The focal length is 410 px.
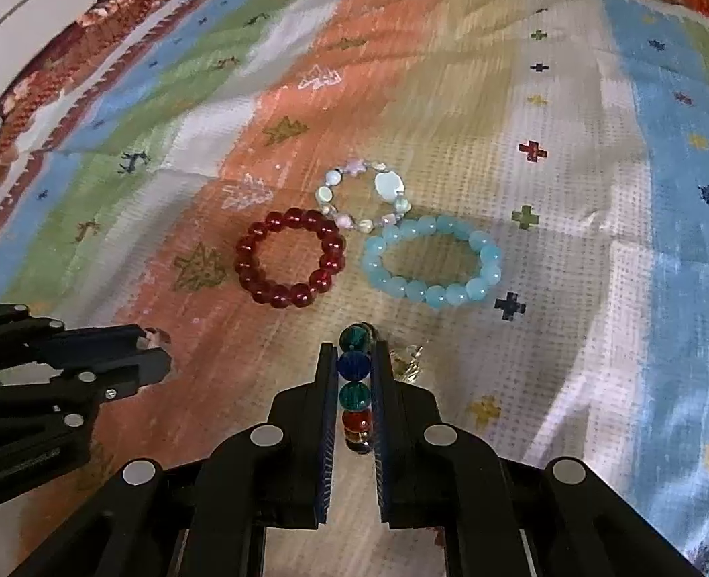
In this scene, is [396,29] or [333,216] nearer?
[333,216]

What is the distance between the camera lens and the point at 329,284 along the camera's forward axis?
9.12 inches

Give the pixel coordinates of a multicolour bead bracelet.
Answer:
[355, 391]

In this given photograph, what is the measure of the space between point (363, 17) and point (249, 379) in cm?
38.6

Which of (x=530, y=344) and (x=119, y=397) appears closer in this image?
(x=119, y=397)

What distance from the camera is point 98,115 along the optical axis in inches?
15.98

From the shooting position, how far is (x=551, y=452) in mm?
167

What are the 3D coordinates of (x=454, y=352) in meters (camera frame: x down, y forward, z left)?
(0.032, 0.202, -0.050)

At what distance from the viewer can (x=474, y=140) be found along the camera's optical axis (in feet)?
0.860

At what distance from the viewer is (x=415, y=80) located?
311mm

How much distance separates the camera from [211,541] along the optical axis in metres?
0.050

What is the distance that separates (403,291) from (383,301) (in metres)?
0.012

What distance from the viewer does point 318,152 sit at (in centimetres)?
29.0

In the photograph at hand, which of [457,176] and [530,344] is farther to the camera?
[457,176]

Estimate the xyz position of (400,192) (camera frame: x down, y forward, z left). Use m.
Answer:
(-0.059, 0.251, -0.029)

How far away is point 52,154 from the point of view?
39.2 centimetres

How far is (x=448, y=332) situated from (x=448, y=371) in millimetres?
21

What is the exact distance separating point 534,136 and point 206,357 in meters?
0.258
